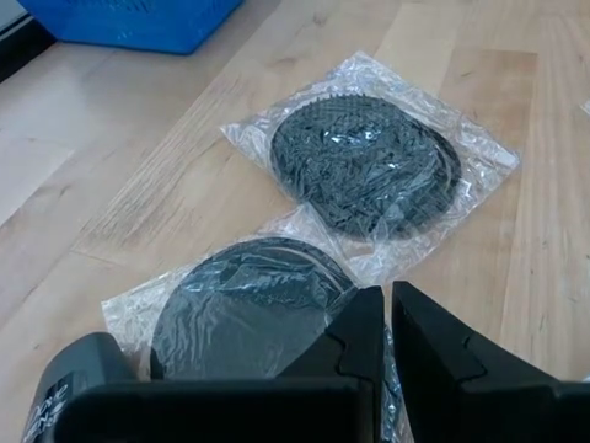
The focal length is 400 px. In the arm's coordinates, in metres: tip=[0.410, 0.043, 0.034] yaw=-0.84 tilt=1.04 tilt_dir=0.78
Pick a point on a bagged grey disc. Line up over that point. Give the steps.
Bagged grey disc: pixel (245, 307)
Where the gripper would land: (383, 349)
Error right in the picture ≈ -0.048 m
Error up in the picture ≈ 0.011 m
Picture right, in the arm's axes = (cos(yaw), sin(yaw)) = (cos(-0.84), sin(-0.84)) = (0.667, -0.745)
Picture up, in the arm's axes = (-sin(yaw), cos(yaw)) = (0.745, 0.667)
Move = error right × picture right + error up × picture up = -0.048 × (0.667, -0.745) + 0.011 × (0.745, 0.667) = (-0.024, 0.043) m
New position = tip + move = (0.410, 0.043) + (-0.024, 0.043) = (0.386, 0.086) m
Length of the move = √((-0.024)² + 0.043²) = 0.049 m
Lined up before moving (within 0.02 m)? 0.049 ≥ 0.02, so no
